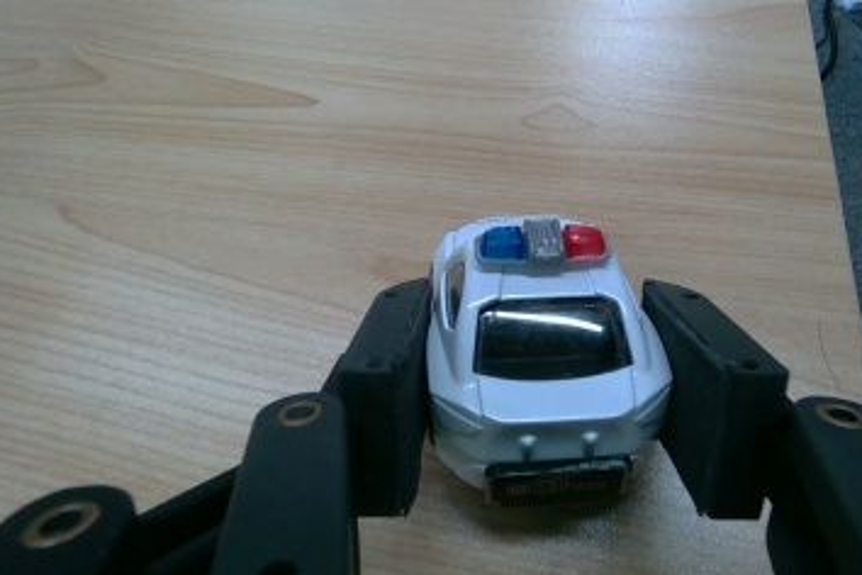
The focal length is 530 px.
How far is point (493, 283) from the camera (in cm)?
8.6
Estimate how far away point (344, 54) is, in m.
0.172
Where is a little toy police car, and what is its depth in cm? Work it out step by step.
Position in the image: (546, 359)
Edges: (549, 218), (549, 503)
Size in pixels = 503 - 218 = 285 px
Real size ≈ 4.5 cm
Depth = focal length * real size / size in pixels = 530 * 4.5 / 285 = 8.4 cm
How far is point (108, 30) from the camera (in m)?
0.181
